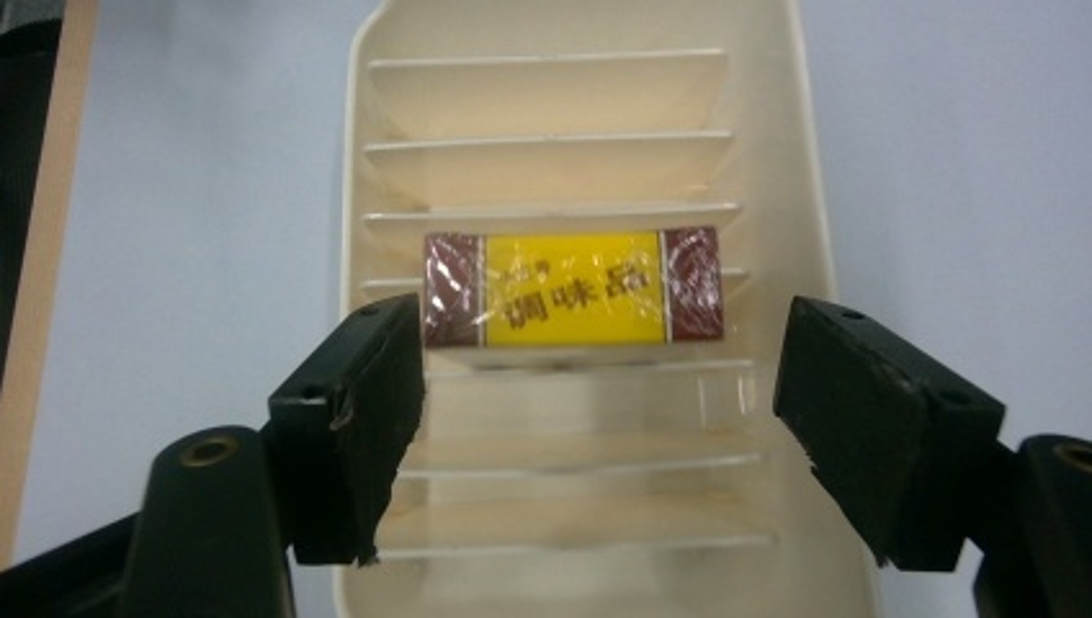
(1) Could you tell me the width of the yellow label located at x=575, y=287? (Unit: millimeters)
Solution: 21 mm
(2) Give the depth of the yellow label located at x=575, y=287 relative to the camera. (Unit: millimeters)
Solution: 109 mm
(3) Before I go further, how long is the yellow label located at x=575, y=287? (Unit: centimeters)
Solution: 3.4 cm
